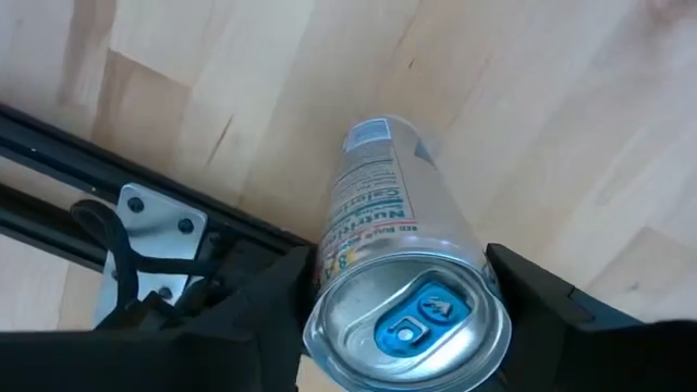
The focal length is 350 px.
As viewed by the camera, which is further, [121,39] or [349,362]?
[121,39]

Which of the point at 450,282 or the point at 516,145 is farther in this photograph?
the point at 516,145

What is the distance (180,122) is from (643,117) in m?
0.262

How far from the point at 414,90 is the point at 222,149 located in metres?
0.117

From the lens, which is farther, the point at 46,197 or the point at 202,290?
the point at 46,197

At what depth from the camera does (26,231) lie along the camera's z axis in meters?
0.206

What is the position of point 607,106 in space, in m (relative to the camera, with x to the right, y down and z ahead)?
(0.140, -0.051, 0.191)

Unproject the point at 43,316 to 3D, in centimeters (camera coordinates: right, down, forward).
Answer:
(-23.4, 8.8, 26.4)

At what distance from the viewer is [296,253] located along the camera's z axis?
9.9 centimetres

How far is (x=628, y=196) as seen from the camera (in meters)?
0.213

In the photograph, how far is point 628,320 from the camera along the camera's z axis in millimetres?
62

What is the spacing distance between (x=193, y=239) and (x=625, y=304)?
0.958ft

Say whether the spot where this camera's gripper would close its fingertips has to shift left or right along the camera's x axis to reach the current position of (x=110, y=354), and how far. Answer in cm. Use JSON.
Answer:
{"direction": "left", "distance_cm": 3.5}

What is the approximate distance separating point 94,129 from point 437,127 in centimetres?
20.3

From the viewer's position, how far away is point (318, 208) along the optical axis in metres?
0.224

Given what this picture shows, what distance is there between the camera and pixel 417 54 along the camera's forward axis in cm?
18.5

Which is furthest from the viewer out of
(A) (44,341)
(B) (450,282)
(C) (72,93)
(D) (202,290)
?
(C) (72,93)

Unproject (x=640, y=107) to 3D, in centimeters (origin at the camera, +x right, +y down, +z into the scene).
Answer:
(15.9, -5.1, 19.1)

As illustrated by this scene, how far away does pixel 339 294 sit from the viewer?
8.0 centimetres

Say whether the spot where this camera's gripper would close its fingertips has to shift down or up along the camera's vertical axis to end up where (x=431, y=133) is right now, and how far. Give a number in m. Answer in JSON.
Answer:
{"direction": "up", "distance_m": 0.057}

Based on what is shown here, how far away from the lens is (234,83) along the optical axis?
0.637ft

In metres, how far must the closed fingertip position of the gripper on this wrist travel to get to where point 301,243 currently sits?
0.119

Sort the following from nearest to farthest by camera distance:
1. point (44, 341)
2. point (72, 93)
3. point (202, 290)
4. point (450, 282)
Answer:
1. point (44, 341)
2. point (450, 282)
3. point (202, 290)
4. point (72, 93)

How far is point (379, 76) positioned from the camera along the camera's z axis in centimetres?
19.0

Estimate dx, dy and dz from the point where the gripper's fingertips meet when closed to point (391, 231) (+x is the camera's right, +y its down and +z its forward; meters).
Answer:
(-0.001, -0.012, -0.026)

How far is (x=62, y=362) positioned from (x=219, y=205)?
182 mm

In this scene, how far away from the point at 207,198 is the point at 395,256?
165 millimetres
